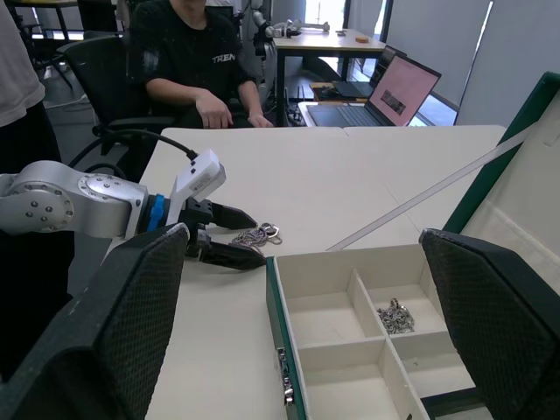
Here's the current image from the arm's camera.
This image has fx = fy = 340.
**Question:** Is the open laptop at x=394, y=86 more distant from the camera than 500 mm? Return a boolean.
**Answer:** true

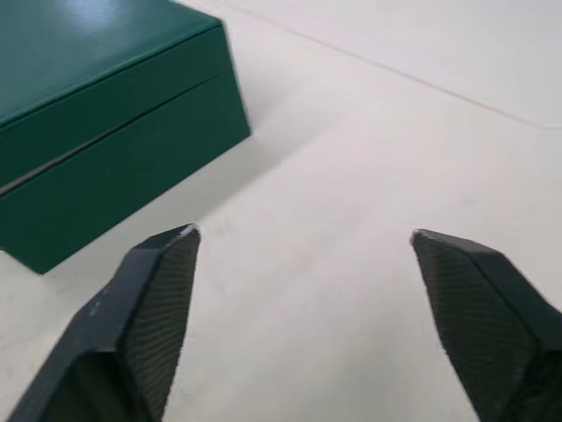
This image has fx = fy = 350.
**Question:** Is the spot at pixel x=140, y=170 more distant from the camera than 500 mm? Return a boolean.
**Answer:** false

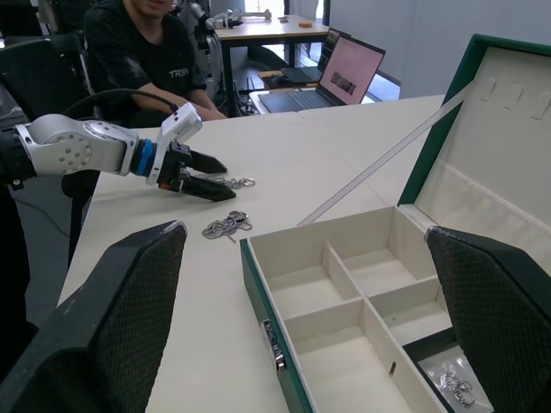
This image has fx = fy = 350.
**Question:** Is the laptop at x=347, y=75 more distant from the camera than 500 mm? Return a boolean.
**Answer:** true

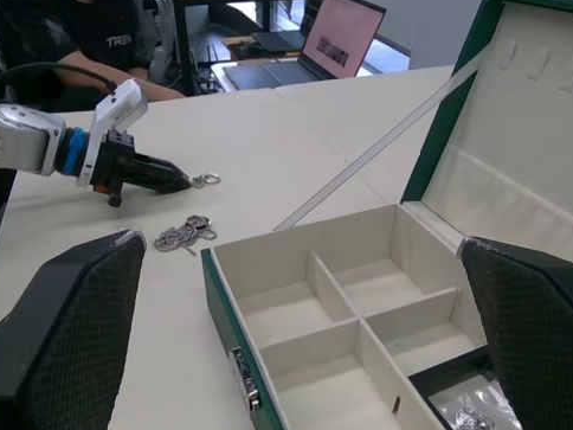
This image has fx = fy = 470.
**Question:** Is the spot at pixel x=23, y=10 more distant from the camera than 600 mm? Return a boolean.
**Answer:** true

